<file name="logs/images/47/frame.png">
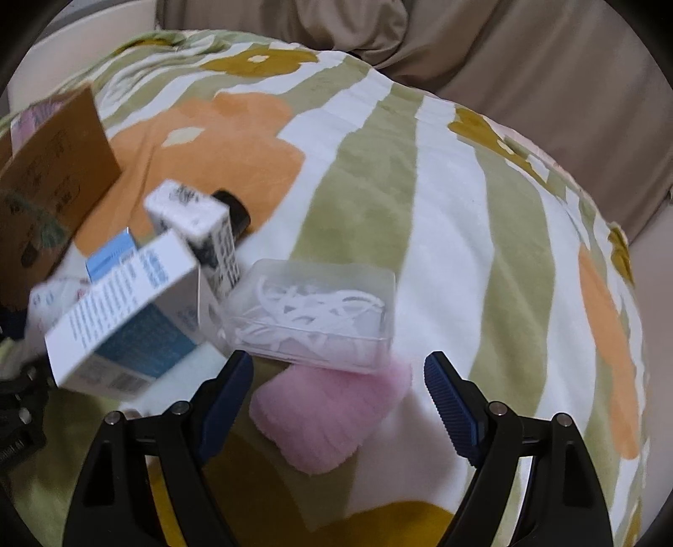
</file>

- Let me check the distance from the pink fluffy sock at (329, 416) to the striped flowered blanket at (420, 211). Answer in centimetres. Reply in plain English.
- About 14.9 cm, straight-line.
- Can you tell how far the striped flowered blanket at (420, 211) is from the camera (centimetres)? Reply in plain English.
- I'd estimate 17.8 cm.
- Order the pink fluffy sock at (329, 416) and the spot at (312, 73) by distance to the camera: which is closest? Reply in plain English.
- The pink fluffy sock at (329, 416).
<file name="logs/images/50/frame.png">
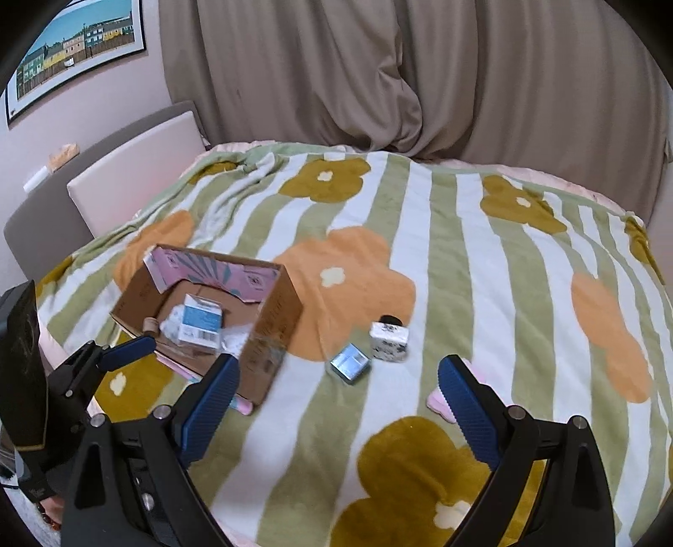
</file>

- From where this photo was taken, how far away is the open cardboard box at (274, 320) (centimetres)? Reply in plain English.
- Estimated at 31.5 cm.
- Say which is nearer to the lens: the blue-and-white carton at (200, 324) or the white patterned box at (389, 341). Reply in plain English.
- The closer one is the white patterned box.
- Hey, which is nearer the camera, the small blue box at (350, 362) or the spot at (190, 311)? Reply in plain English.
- The nearer one is the small blue box at (350, 362).
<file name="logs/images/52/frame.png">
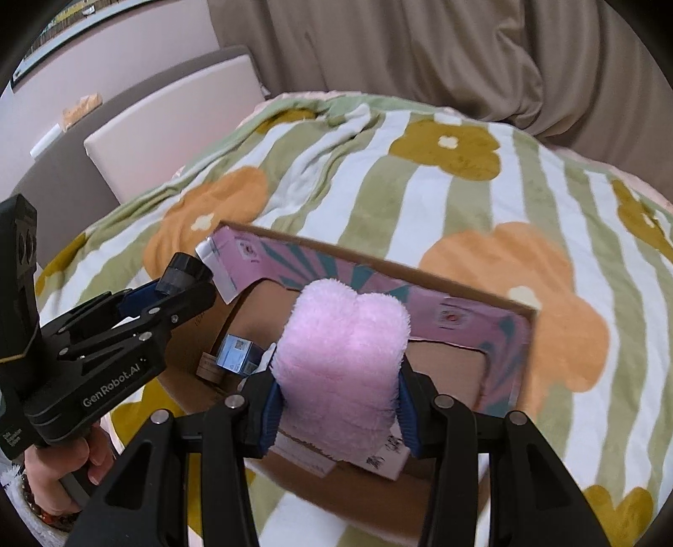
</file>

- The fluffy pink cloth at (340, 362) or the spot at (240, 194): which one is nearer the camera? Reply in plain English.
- the fluffy pink cloth at (340, 362)
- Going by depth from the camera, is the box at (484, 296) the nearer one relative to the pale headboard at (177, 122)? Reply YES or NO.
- YES
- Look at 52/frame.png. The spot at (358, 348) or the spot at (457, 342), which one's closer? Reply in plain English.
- Closer: the spot at (358, 348)
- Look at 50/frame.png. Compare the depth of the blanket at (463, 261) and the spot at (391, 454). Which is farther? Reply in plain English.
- The blanket at (463, 261) is further.
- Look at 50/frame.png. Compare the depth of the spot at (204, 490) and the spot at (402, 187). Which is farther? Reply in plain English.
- Farther: the spot at (402, 187)
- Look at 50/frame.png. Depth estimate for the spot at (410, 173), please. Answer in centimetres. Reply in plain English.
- About 66.0 cm.
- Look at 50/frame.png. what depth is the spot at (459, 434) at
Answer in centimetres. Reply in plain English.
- Approximately 24.8 cm.
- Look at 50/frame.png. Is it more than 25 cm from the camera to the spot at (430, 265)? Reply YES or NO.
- YES
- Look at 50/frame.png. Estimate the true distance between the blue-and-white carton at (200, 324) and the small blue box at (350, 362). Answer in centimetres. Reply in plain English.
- Straight line: 23.8 cm.
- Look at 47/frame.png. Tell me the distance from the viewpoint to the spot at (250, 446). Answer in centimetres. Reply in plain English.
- I'd estimate 10.6 cm.
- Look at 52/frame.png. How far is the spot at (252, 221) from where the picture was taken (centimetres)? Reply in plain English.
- It's roughly 45.1 cm from the lens.
